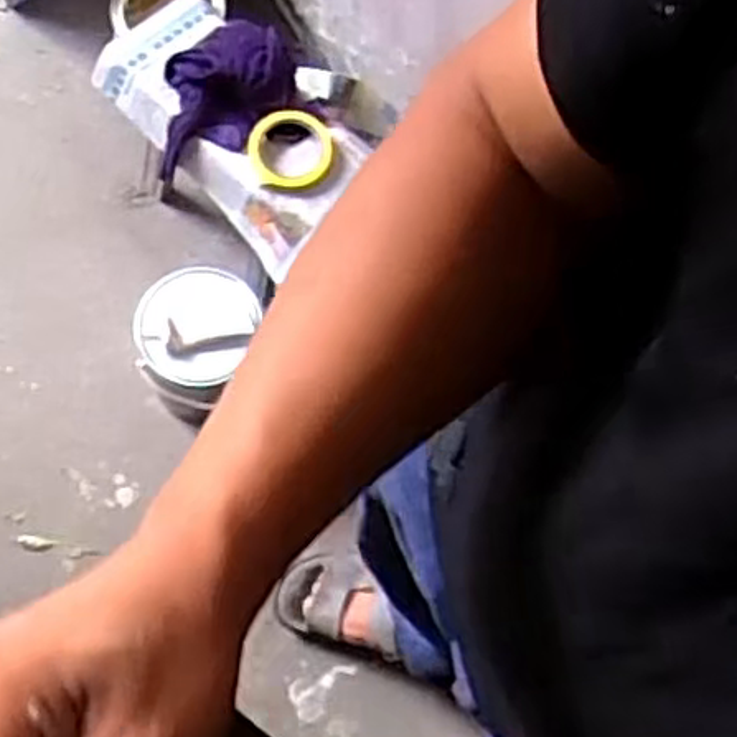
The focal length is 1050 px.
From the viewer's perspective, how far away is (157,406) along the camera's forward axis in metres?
1.383

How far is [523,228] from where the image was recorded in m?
0.364

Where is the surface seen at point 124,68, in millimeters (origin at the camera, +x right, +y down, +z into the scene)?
(-302, -372, 1247)

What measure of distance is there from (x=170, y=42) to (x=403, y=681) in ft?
2.716

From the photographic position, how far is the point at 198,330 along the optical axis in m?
1.225

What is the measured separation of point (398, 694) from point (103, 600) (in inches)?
40.97

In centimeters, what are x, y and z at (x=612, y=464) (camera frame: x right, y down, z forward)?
(7.7, 2.9, 35.0)

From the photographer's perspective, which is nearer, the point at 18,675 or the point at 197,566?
the point at 18,675

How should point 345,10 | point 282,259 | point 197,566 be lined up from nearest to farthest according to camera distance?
point 197,566
point 282,259
point 345,10

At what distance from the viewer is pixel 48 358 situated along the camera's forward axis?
138.6cm

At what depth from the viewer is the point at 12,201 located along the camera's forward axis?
4.745 feet

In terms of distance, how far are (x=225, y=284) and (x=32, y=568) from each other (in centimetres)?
42.6

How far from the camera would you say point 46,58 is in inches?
59.36

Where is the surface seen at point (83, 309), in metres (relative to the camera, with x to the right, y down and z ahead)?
(-0.390, -0.080, 1.403)

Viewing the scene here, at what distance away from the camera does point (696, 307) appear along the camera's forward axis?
0.982 feet

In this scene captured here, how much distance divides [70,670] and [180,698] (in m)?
0.032

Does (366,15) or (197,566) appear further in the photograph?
(366,15)

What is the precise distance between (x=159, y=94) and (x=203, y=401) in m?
0.382

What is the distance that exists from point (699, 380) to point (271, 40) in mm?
1040

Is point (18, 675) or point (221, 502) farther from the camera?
point (221, 502)

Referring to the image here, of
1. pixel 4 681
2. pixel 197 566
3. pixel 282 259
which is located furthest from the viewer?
pixel 282 259

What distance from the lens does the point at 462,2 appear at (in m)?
1.161

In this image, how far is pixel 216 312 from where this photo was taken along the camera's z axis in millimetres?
1235
